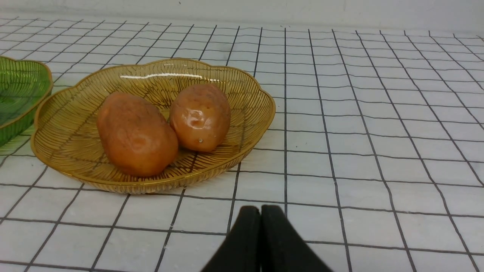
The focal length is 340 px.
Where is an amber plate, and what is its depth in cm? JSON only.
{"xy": [250, 82], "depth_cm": 43.3}
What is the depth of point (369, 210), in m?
0.31
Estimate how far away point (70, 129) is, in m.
0.39
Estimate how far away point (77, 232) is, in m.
0.29
